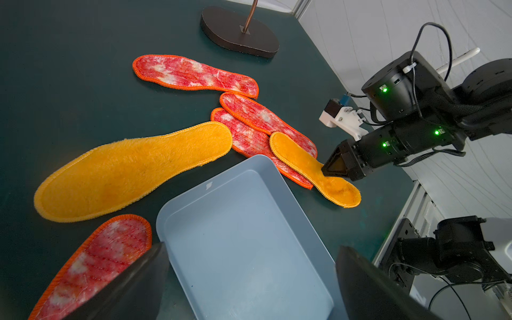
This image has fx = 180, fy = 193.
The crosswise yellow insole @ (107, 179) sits 214 millimeters from the gripper's fingertips.
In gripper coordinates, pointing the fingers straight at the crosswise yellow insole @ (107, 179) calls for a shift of 175 millimeters to the left and 34 millimeters down.
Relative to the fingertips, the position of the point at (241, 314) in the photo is lower.
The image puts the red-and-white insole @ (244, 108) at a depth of 355 millimeters.
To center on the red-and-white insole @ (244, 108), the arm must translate left.
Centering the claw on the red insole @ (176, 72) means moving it 138 millimeters to the left and 66 millimeters up.
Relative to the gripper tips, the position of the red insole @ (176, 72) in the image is higher.
